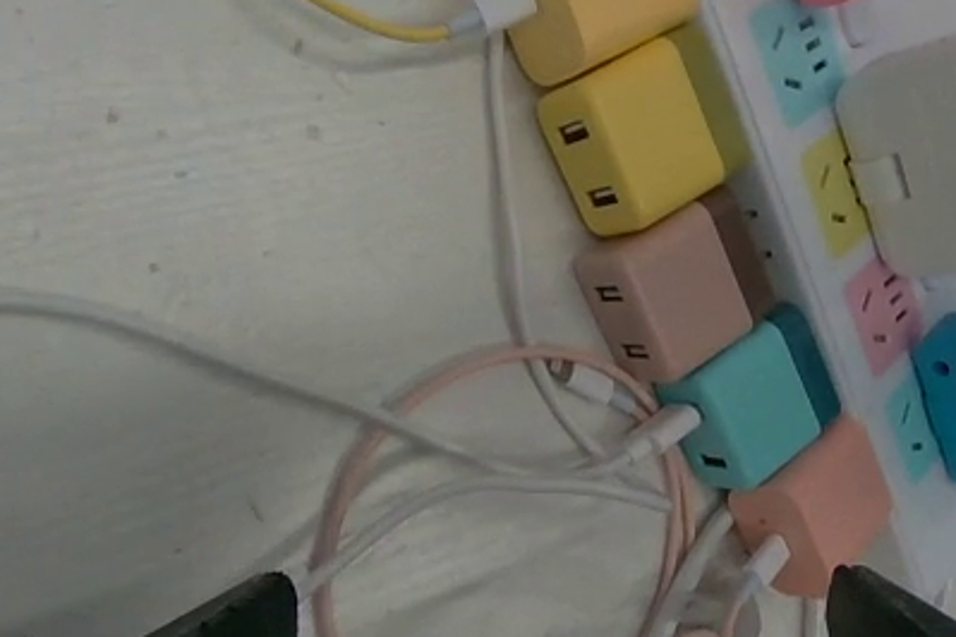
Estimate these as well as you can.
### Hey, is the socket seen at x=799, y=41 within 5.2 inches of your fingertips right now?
Nope.

